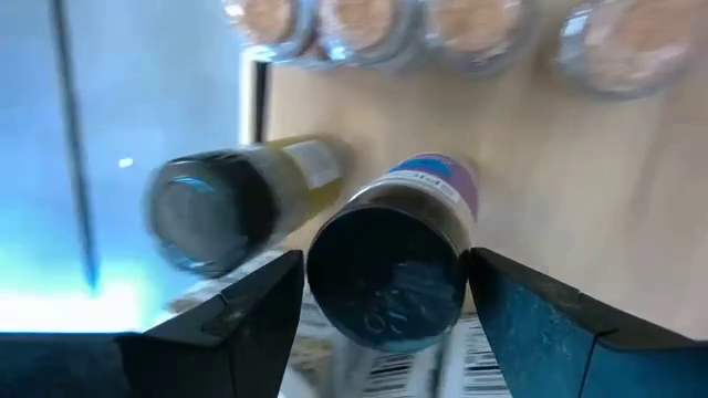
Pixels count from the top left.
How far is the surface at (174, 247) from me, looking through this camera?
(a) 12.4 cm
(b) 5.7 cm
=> a
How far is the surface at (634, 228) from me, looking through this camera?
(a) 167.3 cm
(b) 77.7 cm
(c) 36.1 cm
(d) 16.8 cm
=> d
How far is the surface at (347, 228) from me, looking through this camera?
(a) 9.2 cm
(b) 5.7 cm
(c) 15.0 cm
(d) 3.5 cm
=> a
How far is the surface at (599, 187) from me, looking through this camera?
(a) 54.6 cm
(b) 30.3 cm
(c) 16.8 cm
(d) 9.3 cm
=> c
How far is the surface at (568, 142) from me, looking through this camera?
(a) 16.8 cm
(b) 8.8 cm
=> a
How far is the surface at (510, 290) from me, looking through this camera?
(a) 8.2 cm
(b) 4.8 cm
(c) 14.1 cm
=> a
